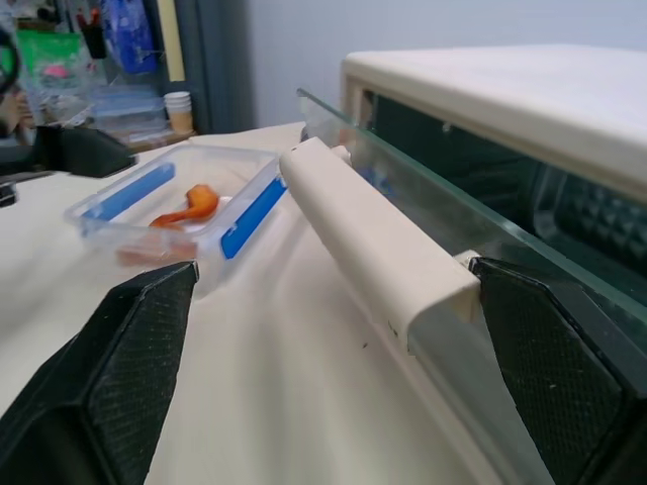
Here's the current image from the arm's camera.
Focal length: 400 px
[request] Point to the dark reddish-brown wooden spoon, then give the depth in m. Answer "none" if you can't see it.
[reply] none
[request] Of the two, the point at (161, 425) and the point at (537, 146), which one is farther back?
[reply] Looks like the point at (537, 146).
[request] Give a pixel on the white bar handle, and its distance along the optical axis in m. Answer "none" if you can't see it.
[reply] (369, 237), 0.115 meters
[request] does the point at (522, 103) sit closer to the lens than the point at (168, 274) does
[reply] No.
